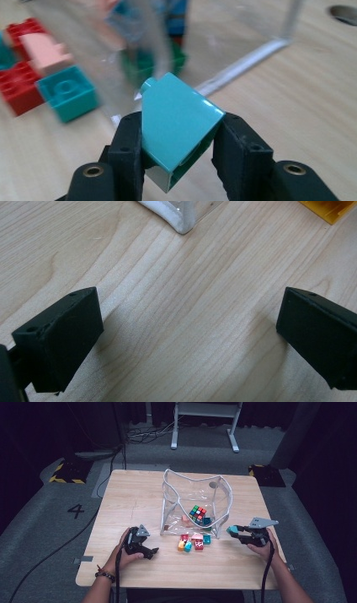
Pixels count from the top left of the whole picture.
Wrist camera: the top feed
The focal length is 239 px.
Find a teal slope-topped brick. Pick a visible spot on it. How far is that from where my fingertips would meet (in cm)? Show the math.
Where the fingertips would meet: at (179, 127), depth: about 11.2 cm
Teal slope-topped brick: at (177, 120), depth: about 7.7 cm
Ahead = object depth - fingertip depth = 7.7 - 11.2 = -3.5 cm
Right of the fingertips: about -0.3 cm
Down from the fingertips: about -0.4 cm
Total distance = sqrt(ahead^2 + right^2 + down^2) = sqrt((-3.5)^2 + (-0.3)^2 + (-0.4)^2) = 3.5 cm
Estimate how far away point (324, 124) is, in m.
0.185
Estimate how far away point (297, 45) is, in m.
0.247
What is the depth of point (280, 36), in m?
0.247
